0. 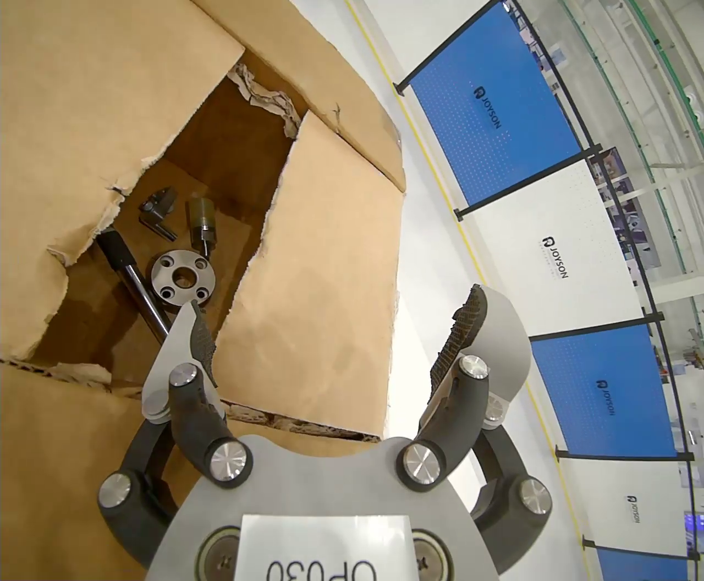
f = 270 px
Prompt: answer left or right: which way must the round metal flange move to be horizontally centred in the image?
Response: right

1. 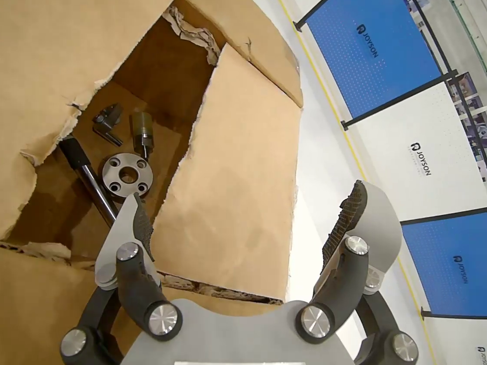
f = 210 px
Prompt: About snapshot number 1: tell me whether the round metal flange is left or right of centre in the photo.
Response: left

